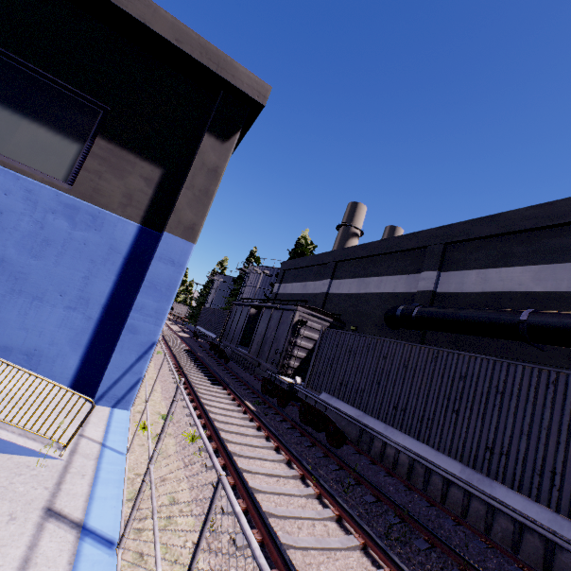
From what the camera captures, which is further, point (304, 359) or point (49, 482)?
point (304, 359)

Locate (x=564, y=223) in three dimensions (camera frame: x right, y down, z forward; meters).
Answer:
(9.80, -2.17, 10.66)

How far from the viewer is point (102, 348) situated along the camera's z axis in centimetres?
848

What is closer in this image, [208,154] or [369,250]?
[208,154]

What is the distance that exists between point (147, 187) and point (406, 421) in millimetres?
9921

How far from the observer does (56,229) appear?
26.5 ft

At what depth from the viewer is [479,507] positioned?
5896 mm

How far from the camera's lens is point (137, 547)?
3948 millimetres

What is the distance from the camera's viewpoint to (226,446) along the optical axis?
7.10 metres

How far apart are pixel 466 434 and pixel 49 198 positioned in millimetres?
11766

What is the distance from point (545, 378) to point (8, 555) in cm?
851

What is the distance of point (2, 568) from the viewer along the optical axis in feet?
10.1

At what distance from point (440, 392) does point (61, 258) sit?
1045cm

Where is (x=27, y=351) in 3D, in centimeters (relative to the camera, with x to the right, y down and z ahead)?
(-663, 170, 776)

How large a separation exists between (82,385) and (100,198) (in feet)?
17.1

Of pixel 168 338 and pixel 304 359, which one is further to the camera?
pixel 168 338

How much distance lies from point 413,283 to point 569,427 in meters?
11.0

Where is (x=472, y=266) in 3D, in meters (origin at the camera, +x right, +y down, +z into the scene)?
(8.19, -0.84, 13.31)

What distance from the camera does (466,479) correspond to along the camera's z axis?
20.2 feet

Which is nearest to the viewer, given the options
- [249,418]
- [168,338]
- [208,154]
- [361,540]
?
[361,540]

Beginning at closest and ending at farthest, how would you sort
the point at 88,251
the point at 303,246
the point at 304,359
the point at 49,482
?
the point at 49,482, the point at 88,251, the point at 304,359, the point at 303,246

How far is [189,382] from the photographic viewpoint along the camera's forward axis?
12296 millimetres

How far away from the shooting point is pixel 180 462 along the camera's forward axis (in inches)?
256
